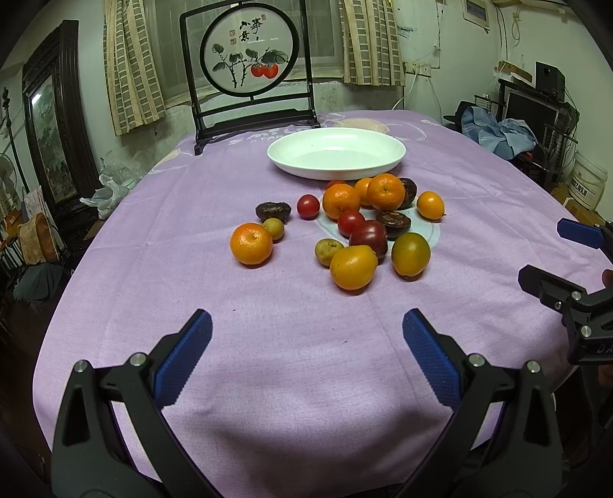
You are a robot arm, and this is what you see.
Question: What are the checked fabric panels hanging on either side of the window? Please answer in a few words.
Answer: A pair of curtains

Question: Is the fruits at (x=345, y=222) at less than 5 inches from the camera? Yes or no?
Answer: No.

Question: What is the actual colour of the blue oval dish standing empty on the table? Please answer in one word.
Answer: White

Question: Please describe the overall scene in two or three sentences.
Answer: A table covered with a light purple cloth holds an assortment of orange, red, green and dark produce, with an empty white oval dish behind it. A black frame with a round decorated panel stands at the back, in front of a curtained window. Black gripper jaws with blue pads are visible in the foreground.

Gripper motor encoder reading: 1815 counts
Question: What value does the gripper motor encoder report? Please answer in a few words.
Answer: 1815 counts

